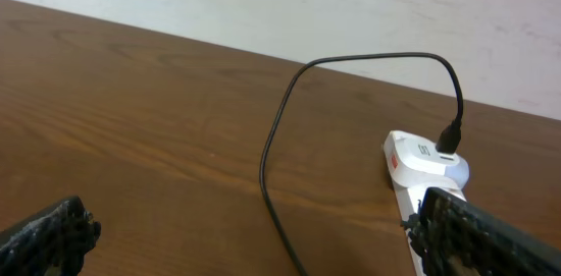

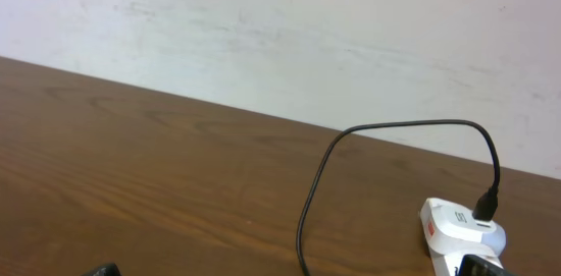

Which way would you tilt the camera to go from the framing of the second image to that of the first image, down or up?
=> down
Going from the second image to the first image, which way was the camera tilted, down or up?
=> down
